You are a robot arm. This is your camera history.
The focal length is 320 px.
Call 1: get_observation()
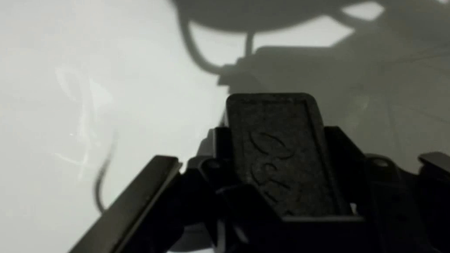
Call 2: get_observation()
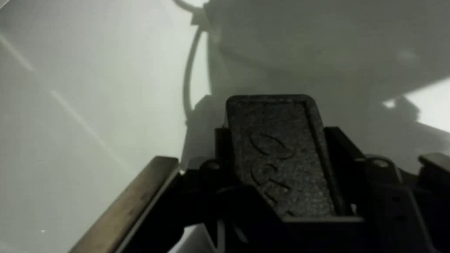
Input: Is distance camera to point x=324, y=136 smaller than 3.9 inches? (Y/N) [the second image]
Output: N
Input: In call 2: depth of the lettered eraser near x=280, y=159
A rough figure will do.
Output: 6 inches
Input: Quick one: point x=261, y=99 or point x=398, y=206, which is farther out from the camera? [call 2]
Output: point x=261, y=99
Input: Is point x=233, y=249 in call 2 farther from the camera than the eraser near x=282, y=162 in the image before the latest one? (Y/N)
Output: N
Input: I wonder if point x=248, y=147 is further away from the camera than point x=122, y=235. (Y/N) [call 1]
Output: Y
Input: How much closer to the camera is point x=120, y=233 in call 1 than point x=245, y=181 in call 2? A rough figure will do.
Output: 2 inches
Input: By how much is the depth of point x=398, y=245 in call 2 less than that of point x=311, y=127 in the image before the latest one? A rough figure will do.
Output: 3 inches
